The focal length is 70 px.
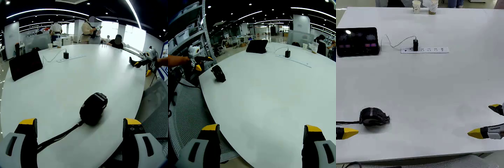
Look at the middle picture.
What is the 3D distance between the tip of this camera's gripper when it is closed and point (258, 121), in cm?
9.4

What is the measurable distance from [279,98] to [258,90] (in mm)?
90

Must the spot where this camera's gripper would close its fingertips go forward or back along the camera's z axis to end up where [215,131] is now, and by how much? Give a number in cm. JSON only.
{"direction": "back", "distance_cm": 4.0}

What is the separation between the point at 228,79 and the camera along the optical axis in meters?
0.392

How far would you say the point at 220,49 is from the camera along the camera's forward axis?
3.268 m

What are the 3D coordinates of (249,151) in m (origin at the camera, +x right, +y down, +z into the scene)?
(-0.014, 0.178, 0.137)

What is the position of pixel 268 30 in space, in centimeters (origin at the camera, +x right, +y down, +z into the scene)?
(113.2, -423.6, 463.3)

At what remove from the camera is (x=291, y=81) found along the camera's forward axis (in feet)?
0.997

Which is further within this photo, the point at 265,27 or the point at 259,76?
the point at 265,27

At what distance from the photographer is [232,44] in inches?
144.54

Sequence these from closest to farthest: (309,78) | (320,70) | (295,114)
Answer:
1. (295,114)
2. (309,78)
3. (320,70)

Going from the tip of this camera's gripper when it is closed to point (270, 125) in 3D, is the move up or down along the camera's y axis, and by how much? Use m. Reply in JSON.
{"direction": "down", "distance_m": 0.051}

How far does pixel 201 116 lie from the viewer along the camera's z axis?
0.225 m

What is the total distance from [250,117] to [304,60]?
547 mm

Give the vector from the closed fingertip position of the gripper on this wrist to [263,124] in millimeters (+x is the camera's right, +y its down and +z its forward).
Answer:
(12, 49, 74)

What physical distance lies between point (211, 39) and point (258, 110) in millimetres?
5752

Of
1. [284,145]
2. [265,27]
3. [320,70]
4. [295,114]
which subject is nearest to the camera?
[284,145]

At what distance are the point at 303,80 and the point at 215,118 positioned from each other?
41.8 cm

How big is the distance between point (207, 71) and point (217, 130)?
616 millimetres

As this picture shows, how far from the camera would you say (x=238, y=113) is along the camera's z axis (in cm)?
23.4

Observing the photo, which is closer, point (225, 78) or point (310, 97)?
point (310, 97)

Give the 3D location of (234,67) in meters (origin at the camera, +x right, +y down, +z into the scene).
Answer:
(-0.121, -0.110, 0.486)

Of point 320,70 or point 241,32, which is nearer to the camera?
point 320,70

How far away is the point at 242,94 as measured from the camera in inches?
11.69

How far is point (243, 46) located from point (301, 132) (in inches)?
157.64

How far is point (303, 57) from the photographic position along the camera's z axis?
19.20 inches

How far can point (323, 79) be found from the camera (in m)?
0.269
